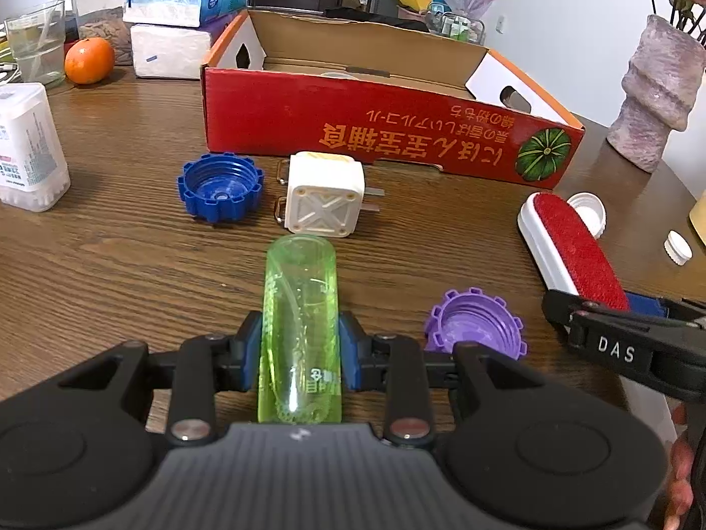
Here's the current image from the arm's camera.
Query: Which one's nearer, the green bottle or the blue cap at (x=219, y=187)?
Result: the green bottle
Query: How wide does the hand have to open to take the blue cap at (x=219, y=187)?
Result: 5.0 centimetres
